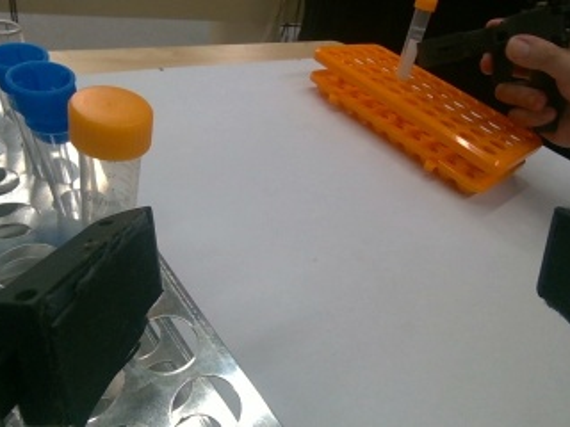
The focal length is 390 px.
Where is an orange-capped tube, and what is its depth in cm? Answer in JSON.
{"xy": [109, 112], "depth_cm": 9.9}
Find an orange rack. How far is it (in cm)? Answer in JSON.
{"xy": [469, 146], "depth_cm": 34.8}
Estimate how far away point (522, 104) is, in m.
0.37
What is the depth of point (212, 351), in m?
0.12
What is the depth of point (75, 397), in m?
0.06
